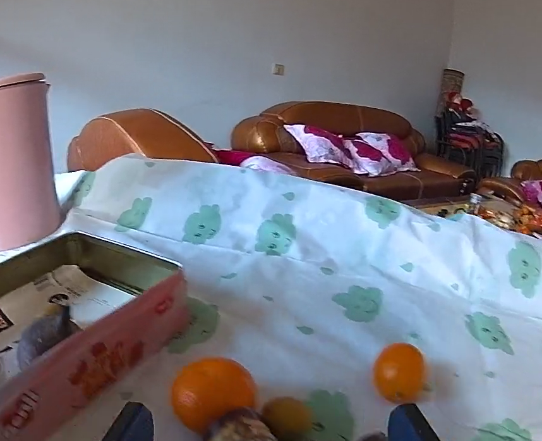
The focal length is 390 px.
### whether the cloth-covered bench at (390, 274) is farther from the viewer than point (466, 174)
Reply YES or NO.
NO

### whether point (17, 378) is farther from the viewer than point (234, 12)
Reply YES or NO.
NO

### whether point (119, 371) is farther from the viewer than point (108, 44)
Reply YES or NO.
NO

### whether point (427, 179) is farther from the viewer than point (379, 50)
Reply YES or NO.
NO

